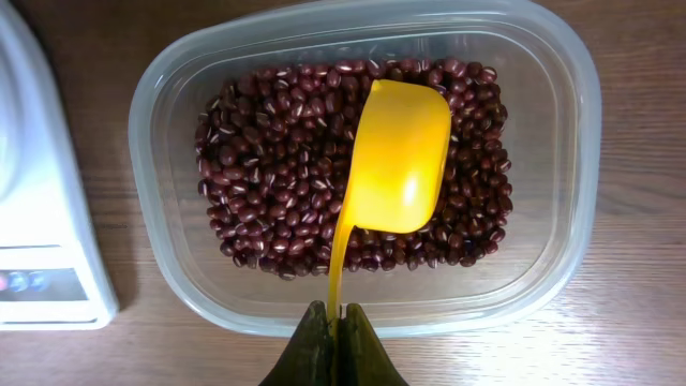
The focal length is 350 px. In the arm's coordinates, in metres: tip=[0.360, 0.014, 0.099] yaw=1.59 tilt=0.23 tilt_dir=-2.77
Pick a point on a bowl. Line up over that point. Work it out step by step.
Bowl: pixel (506, 33)
Spot straight below the gripper: (355, 213)
Error right in the picture ≈ 0.073 m
Error up in the picture ≈ 0.095 m
Picture right, in the arm's axes = (cos(yaw), sin(yaw)) = (cos(1.59), sin(1.59)) = (-0.019, 1.000)
Picture up, in the arm's axes = (-sin(yaw), cos(yaw)) = (-1.000, -0.019)
Move = error right × picture right + error up × picture up = 0.073 × (-0.019, 1.000) + 0.095 × (-1.000, -0.019) = (-0.096, 0.071) m
New position = tip + move = (0.360, 0.014) + (-0.096, 0.071) = (0.264, 0.085) m
Length of the move = √((-0.096)² + 0.071²) = 0.119 m
Already lined up (within 0.02 m)? 0.119 ≥ 0.02, so no
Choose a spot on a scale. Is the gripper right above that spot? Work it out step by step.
Scale: pixel (56, 287)
Spot straight below the gripper: (355, 213)
Error right in the picture ≈ -0.180 m
Error up in the picture ≈ -0.049 m
Picture right, in the arm's axes = (cos(yaw), sin(yaw)) = (cos(1.59), sin(1.59)) = (-0.019, 1.000)
Picture up, in the arm's axes = (-sin(yaw), cos(yaw)) = (-1.000, -0.019)
Move = error right × picture right + error up × picture up = -0.180 × (-0.019, 1.000) + (-0.049) × (-1.000, -0.019) = (0.052, -0.179) m
New position = tip + move = (0.360, 0.014) + (0.052, -0.179) = (0.412, -0.165) m
Length of the move = √(0.052² + (-0.179)²) = 0.186 m
Lined up (within 0.02 m)? 0.186 ≥ 0.02, so no
